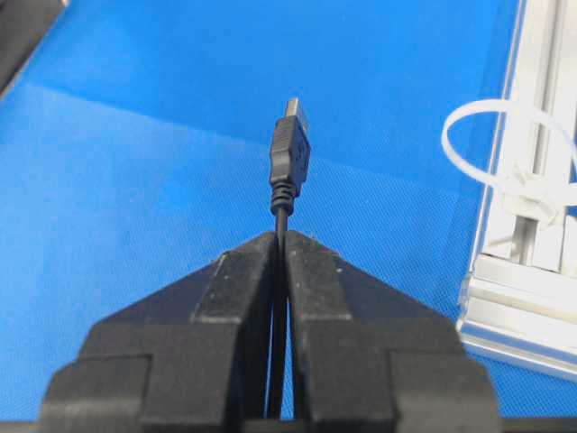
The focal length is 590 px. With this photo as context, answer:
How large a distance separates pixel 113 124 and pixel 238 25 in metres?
0.091

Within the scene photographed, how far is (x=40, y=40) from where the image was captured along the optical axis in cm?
32.8

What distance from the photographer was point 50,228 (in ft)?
0.870

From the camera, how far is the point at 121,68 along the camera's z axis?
0.314 meters

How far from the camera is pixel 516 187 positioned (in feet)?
0.735

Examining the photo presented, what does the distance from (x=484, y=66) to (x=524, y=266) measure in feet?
0.428

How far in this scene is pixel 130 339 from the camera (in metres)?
0.076

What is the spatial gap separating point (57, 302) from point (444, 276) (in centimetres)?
16.2

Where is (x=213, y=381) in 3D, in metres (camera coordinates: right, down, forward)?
(-0.008, 0.018, 0.069)

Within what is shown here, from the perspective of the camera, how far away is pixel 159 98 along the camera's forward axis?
30.1 centimetres

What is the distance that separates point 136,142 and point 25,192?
5.7cm

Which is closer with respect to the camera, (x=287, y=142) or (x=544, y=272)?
(x=287, y=142)

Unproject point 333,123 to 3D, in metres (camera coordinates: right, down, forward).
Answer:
(0.024, -0.050, 0.288)

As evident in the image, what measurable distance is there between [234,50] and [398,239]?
0.140m

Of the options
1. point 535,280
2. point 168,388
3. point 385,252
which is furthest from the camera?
point 385,252

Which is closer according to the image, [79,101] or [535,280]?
[535,280]

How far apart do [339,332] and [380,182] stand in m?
0.197

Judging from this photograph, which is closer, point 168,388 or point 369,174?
point 168,388

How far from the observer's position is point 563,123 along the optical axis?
249mm

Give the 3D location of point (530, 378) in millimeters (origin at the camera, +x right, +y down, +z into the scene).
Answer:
(92, 57, 219)

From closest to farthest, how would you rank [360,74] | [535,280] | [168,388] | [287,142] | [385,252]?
[168,388] → [287,142] → [535,280] → [385,252] → [360,74]

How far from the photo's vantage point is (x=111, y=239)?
261 millimetres

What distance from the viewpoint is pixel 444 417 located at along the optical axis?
0.212 ft
